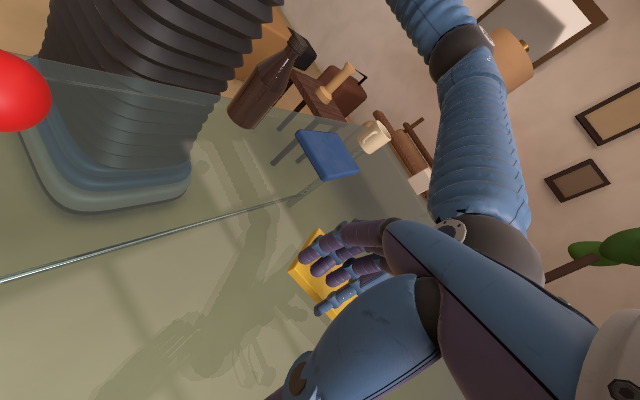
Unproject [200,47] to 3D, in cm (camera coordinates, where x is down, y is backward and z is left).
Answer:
(-35.6, -55.7, 27.9)

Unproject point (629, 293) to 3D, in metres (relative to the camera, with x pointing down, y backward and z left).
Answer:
(0.972, -2.483, -3.218)

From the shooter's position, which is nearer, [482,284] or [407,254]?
[482,284]

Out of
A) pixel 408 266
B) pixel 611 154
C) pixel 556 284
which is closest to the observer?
pixel 408 266

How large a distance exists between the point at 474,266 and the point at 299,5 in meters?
4.831

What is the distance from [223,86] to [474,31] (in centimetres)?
63.8

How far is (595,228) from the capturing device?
2.524 m

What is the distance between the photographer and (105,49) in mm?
533

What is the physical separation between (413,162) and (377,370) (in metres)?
1.789

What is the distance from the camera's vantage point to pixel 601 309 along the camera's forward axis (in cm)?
261.6

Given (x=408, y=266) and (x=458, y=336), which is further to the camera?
(x=408, y=266)

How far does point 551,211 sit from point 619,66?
1466 mm

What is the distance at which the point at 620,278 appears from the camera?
2.497 metres

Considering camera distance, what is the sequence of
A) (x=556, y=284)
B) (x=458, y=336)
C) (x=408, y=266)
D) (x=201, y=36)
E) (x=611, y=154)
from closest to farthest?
(x=458, y=336) → (x=408, y=266) → (x=201, y=36) → (x=611, y=154) → (x=556, y=284)

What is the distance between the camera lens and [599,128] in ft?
7.657

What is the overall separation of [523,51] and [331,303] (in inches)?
99.13

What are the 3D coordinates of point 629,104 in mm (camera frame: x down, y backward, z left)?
(-884, -2211, -2865)

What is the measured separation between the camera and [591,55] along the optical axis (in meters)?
2.319

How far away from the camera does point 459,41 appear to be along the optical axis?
1.457 feet

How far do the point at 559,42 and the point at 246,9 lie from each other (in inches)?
131.20

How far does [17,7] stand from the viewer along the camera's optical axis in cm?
100.3

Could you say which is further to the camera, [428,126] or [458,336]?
[428,126]

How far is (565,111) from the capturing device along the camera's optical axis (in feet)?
8.134
